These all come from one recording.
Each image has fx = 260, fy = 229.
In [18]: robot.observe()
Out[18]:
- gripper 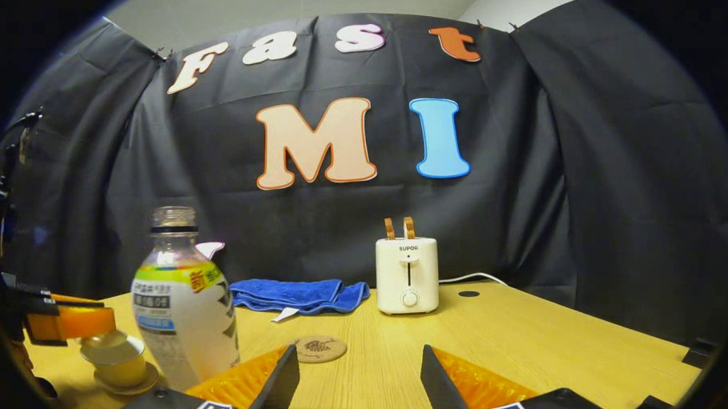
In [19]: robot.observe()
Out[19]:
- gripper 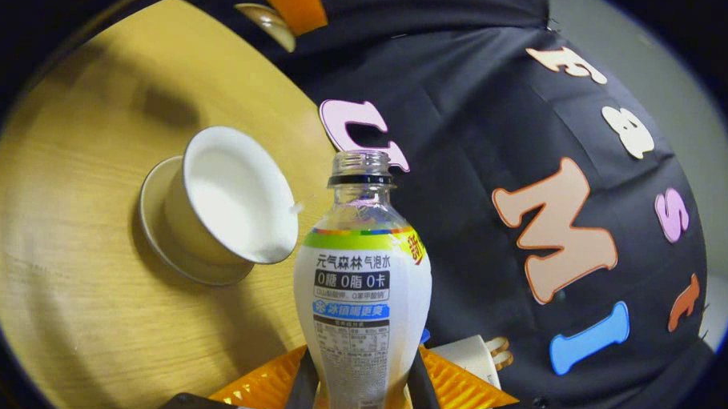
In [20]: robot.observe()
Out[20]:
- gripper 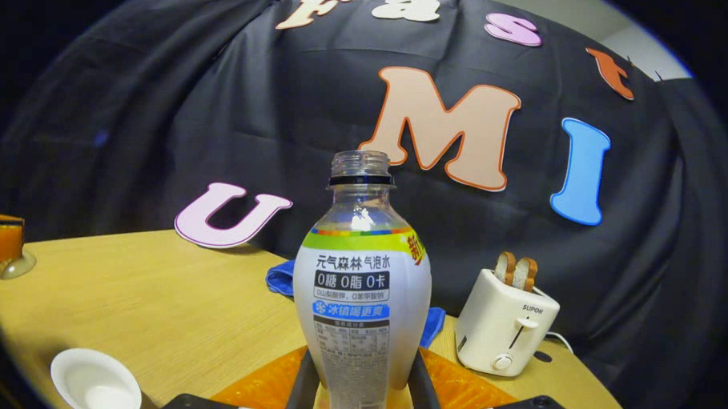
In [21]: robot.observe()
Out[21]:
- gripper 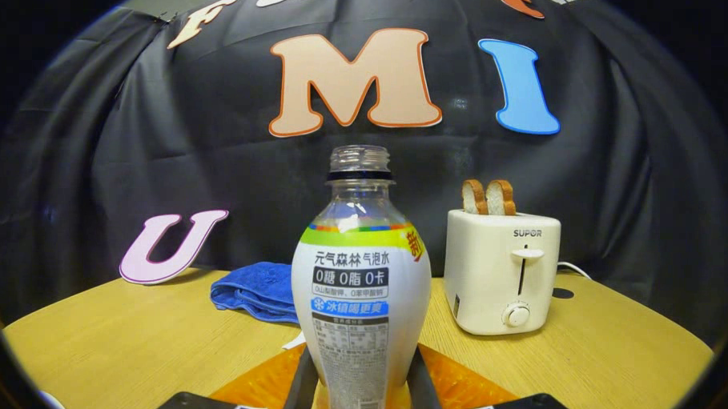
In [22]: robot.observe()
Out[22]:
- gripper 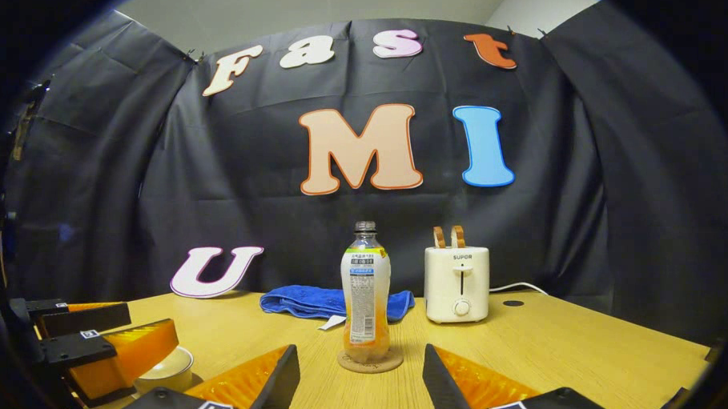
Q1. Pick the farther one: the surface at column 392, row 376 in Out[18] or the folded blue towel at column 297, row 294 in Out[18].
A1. the folded blue towel at column 297, row 294 in Out[18]

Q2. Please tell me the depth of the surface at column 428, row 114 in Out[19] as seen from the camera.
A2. Roughly 33.6 in.

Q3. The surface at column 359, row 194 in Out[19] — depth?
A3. It's about 4.3 in away.

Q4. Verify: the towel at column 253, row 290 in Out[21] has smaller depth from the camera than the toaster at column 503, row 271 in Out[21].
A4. No

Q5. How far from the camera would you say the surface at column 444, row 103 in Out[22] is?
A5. 29.9 in.

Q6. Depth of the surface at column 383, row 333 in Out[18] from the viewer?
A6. Roughly 15.2 in.

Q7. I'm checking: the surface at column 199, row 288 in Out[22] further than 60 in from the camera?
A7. No

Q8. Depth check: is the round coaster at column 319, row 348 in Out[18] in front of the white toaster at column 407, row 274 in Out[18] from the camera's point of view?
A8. Yes

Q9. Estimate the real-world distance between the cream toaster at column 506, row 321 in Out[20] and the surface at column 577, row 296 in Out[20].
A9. Close to 15.0 in.

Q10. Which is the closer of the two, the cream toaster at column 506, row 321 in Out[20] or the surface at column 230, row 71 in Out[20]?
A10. That's the cream toaster at column 506, row 321 in Out[20].

